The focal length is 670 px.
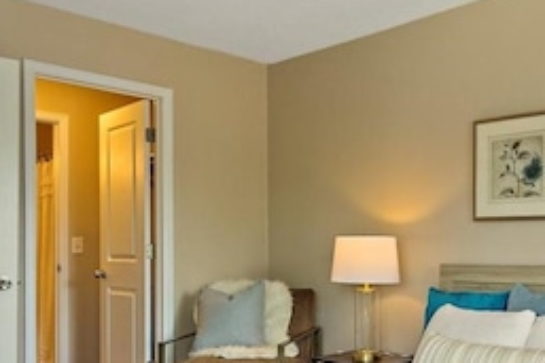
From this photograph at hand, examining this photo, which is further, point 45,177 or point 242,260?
point 45,177

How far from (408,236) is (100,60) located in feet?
6.76

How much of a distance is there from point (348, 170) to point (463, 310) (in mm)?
1615

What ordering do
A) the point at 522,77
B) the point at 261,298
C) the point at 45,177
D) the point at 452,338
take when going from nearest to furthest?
the point at 452,338 < the point at 522,77 < the point at 261,298 < the point at 45,177

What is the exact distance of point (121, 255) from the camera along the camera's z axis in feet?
16.0

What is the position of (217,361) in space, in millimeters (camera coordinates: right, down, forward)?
(-295, 1008, 3796)

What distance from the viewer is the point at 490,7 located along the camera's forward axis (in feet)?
11.3

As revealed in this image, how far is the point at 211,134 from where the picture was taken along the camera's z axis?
15.7 feet

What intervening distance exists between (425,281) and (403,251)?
23cm

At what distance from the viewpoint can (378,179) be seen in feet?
13.2

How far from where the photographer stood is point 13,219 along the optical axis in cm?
383

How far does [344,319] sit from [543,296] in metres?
1.61

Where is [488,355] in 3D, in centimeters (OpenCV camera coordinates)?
(78, 63, 229)

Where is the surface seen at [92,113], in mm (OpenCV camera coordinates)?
(-1377, -506, 5994)

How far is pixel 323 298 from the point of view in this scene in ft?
14.2

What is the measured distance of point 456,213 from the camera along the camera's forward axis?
3.50m

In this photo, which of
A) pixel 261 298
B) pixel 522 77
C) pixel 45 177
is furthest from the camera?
pixel 45 177

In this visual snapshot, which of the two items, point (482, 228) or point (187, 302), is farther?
point (187, 302)

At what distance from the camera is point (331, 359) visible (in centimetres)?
359

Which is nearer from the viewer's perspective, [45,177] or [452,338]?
[452,338]

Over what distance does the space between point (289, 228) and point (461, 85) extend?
168 centimetres

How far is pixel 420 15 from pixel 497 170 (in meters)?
1.06

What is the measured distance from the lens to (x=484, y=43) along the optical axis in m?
3.45
